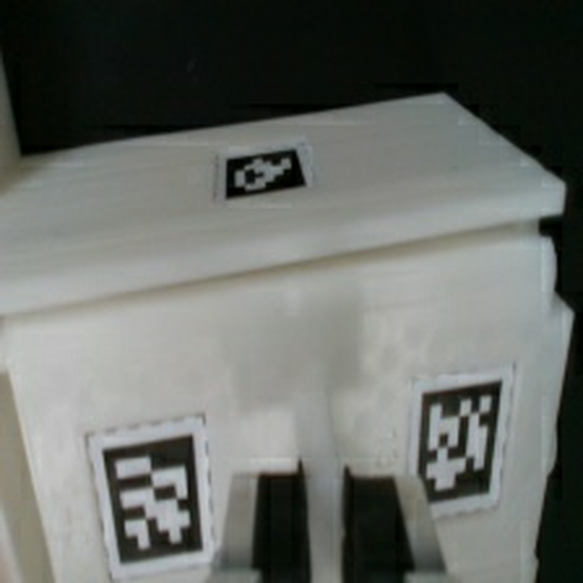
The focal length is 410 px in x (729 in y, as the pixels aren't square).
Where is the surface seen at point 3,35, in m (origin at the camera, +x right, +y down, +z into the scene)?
(-0.084, -0.041, 0.118)

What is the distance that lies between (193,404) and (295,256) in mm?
35

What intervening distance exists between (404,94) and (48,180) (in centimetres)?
11.1

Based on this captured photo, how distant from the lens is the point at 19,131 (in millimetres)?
125

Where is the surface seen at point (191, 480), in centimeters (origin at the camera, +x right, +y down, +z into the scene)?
(-2.8, 2.9, 11.0)

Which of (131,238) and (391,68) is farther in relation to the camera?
(391,68)

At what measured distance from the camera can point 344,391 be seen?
109 mm

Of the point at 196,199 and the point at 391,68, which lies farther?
the point at 391,68

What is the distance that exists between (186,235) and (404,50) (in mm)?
83

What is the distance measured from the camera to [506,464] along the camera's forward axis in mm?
121

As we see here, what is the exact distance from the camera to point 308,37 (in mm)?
129

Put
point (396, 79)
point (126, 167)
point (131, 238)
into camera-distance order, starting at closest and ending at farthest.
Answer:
point (131, 238)
point (126, 167)
point (396, 79)

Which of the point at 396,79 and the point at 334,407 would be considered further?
the point at 396,79

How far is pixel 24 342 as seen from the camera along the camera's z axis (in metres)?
0.096

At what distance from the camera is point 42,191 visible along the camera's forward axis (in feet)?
0.384

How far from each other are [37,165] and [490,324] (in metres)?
0.130

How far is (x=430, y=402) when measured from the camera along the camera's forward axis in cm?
11.3

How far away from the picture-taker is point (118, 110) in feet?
0.417

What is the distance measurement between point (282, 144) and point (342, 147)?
0.017 m

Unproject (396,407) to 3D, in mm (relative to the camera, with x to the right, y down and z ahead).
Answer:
(28, 19, 112)

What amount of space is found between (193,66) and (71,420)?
67 millimetres

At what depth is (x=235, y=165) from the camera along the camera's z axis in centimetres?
11.8

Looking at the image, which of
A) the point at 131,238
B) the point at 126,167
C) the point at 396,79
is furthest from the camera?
the point at 396,79
